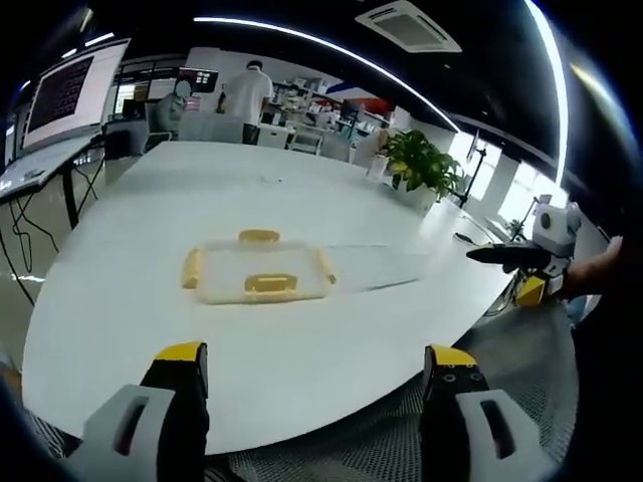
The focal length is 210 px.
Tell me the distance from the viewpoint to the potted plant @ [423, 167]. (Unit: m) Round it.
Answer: Approximately 0.75 m
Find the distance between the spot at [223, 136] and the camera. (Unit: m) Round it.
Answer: Approximately 1.19 m
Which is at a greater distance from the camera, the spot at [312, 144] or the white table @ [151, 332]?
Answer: The spot at [312, 144]
